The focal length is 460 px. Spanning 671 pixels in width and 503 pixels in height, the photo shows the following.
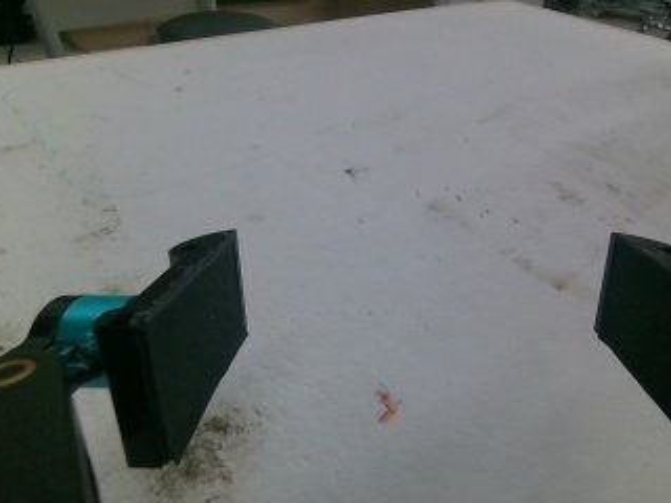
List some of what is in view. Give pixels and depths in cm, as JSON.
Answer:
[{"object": "orange scrap", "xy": [388, 405], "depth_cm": 13.9}]

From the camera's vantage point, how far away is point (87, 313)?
79 mm

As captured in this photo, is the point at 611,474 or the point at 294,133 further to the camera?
the point at 294,133

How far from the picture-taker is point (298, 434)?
132mm

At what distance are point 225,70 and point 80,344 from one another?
322 mm

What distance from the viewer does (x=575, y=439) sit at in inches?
5.10

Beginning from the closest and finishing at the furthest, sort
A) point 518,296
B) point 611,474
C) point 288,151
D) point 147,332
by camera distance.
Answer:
point 147,332
point 611,474
point 518,296
point 288,151

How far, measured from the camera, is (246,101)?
31.2 centimetres

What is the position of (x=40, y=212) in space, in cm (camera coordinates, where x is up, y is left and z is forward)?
(1.7, 12.8, 21.2)

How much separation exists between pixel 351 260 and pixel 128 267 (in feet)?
0.286

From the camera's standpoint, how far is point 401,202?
0.734 ft

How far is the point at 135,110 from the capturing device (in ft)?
0.971

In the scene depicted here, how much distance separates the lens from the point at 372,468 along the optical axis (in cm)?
12.4

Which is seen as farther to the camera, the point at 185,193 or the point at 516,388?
the point at 185,193

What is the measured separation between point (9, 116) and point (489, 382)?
0.302 m

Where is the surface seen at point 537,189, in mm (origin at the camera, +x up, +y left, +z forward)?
(33, -109, 236)

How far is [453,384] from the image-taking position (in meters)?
0.144

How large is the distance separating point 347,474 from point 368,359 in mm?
39
